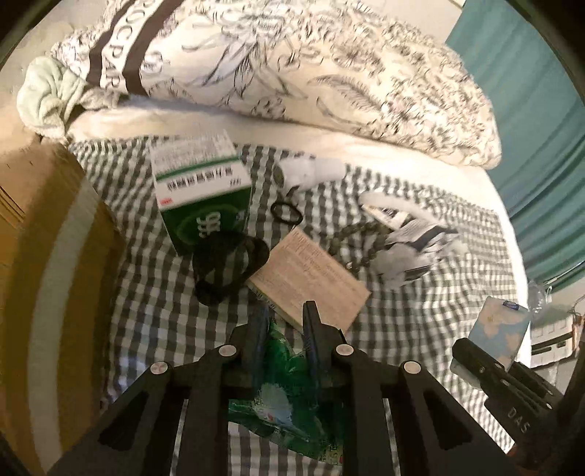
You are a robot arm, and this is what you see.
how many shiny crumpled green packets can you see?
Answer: There is one.
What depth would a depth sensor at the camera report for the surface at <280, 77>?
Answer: 26.0 centimeters
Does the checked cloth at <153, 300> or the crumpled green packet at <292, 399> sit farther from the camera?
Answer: The checked cloth
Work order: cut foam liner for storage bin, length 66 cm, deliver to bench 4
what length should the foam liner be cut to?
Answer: 66 cm
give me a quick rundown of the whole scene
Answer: A black gripper is reaching over a checked cloth with assorted small items on it, including a green and white carton, a tan flat rectangular piece and a crumpled green packet. A large brown box stands on the left and a white patterned fabric bundle lies at the back. A blue-green curtain hangs at the upper right.
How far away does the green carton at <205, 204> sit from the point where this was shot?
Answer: 16.4 centimeters
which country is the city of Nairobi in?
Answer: Kenya
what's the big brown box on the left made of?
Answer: Cardboard, by the look of it
